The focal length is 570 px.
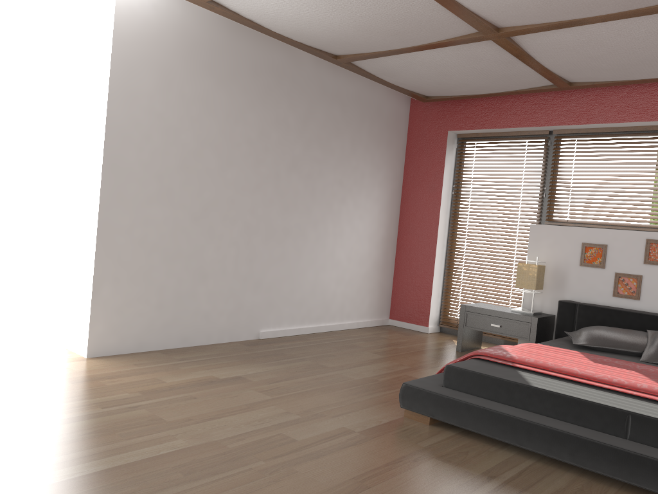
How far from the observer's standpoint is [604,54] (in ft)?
12.6

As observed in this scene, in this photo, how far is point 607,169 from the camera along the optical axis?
507cm

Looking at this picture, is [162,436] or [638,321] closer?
[162,436]

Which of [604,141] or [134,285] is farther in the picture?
[604,141]

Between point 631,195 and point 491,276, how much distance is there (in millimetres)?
1456

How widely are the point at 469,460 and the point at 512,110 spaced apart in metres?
3.79

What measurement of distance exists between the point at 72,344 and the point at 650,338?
3.95 m

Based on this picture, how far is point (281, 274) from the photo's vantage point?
496cm

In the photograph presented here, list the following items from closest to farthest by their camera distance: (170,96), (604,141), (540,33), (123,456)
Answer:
1. (123,456)
2. (540,33)
3. (170,96)
4. (604,141)

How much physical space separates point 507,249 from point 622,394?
289 centimetres

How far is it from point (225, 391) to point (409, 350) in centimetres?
210

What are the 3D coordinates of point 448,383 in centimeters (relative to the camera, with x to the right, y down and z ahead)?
(65, 74, 309)

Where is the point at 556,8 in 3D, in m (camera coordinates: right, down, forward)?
(1.29, -1.35, 3.22)

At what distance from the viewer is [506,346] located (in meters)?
3.55

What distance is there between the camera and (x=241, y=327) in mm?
4681

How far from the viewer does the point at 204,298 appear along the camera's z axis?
4367 millimetres

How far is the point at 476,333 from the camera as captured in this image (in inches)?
208

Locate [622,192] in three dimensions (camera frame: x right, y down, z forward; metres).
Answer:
(2.54, -0.47, 4.92)

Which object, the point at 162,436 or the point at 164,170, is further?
the point at 164,170

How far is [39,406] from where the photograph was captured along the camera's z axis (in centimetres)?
275

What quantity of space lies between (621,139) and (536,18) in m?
2.01

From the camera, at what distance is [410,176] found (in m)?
6.15

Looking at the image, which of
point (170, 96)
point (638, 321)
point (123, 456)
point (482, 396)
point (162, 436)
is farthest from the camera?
point (638, 321)
